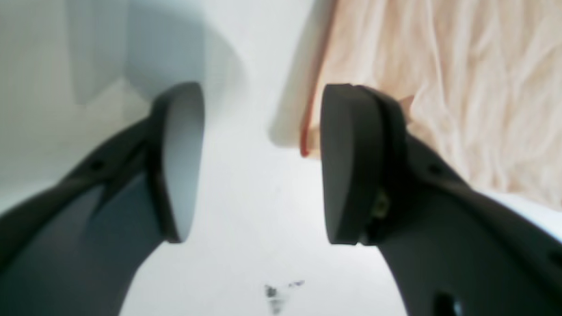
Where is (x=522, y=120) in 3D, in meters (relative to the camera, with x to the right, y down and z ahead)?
(0.128, -0.020, 0.201)

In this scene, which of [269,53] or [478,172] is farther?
[478,172]

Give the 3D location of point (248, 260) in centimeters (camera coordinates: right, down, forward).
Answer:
(-1.2, 3.7, 13.7)

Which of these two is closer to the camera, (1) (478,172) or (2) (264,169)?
(2) (264,169)

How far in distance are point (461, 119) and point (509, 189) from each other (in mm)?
63

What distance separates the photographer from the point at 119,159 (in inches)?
3.23

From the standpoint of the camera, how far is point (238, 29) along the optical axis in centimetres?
11.5

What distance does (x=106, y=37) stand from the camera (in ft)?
0.324

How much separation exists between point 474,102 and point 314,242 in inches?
4.04

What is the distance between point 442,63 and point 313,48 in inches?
2.60

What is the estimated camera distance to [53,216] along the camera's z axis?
6.3 centimetres

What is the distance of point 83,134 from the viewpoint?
102 mm

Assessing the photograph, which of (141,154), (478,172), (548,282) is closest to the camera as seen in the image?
(548,282)

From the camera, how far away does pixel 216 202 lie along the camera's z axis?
12.6 centimetres

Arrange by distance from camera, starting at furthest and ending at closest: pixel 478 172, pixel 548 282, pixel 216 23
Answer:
pixel 478 172
pixel 216 23
pixel 548 282

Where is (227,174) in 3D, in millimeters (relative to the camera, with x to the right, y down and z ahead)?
(-18, 5, 125)

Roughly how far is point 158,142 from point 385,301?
139 millimetres

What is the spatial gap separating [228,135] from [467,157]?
12.4 centimetres

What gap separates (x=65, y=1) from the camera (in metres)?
0.092

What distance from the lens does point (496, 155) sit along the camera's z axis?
0.196m

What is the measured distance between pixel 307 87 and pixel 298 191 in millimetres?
38

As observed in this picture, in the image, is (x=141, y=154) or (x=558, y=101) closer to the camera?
(x=141, y=154)

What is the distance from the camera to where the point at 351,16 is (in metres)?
0.132
